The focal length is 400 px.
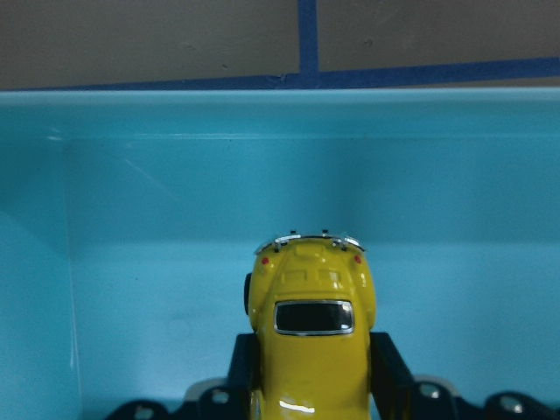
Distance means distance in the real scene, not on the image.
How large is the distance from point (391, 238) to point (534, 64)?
0.389 ft

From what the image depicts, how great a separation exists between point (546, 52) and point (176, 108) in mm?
196

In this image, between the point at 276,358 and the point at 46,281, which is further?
the point at 46,281

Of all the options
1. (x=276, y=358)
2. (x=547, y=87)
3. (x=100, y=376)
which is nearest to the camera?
(x=276, y=358)

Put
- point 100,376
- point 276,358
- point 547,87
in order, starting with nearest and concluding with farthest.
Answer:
point 276,358, point 547,87, point 100,376

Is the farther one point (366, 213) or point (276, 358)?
point (366, 213)

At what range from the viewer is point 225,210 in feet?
0.741

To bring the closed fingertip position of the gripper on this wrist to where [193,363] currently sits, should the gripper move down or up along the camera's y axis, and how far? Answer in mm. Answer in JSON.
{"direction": "down", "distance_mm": 33}

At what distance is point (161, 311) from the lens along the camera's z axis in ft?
0.778

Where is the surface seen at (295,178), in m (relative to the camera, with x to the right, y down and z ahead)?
(0.005, -0.016, 0.221)

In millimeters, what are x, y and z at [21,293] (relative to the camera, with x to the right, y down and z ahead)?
(-131, 43, 200)

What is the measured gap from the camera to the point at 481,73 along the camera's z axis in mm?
214

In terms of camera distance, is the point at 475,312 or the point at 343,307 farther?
the point at 475,312

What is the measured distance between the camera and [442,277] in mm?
227

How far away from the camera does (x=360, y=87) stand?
0.712 feet

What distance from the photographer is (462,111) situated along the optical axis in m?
0.144

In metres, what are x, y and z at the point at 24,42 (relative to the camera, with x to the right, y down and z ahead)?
(-0.144, -0.091, 0.222)

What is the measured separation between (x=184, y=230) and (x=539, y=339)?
21.2 centimetres

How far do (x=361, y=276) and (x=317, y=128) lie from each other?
0.276 feet

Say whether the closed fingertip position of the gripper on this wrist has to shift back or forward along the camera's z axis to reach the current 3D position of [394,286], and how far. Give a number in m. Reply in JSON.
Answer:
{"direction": "forward", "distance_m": 0.070}

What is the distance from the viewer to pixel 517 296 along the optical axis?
22.7 cm

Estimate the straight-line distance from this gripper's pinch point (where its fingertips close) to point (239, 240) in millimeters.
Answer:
88

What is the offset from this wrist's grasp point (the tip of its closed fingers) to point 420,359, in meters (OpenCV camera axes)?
(0.068, 0.028, 0.075)

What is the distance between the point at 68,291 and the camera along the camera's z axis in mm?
236

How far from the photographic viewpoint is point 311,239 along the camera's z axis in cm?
14.4

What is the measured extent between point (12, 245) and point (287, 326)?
0.484 feet

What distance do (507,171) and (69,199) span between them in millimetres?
241
